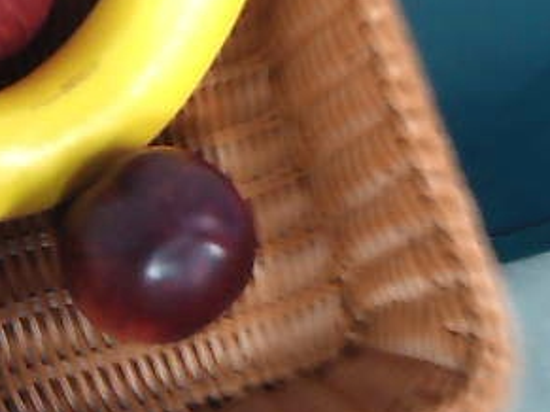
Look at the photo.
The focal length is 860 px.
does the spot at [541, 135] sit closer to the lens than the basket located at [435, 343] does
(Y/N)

N.

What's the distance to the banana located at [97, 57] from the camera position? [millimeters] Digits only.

279

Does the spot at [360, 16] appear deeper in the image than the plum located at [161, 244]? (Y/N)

Y.

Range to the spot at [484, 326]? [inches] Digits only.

10.5

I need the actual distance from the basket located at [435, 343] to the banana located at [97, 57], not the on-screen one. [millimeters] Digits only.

143

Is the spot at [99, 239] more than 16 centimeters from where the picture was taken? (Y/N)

Y.

